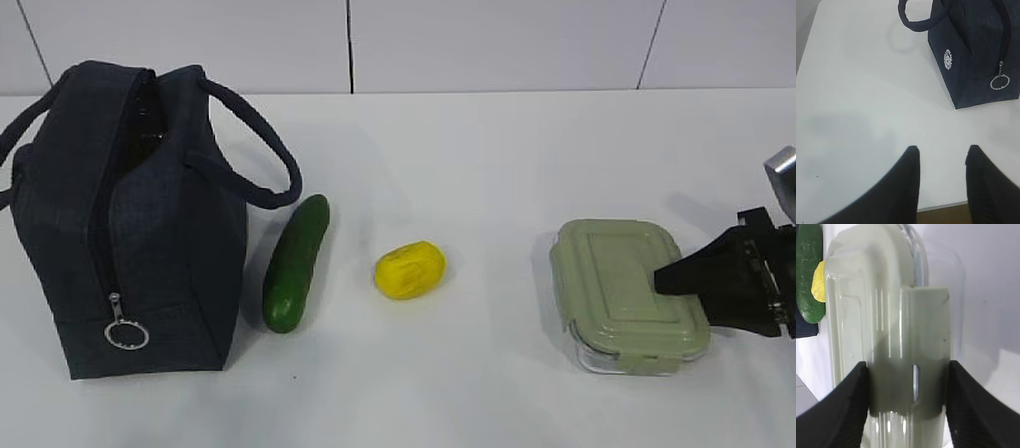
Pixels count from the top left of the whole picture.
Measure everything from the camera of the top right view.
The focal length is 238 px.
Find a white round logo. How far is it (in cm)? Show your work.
Pixel: (947, 59)
Edge pixels: (947, 49), (947, 69)
Apparent span = 69 - 49 = 20 px
True span ≈ 3.6 cm
Depth = focal length · true span / apparent span = 238 · 3.6 / 20 = 42.8 cm
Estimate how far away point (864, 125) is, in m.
0.439
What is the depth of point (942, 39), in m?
0.450
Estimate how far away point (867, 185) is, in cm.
37.3
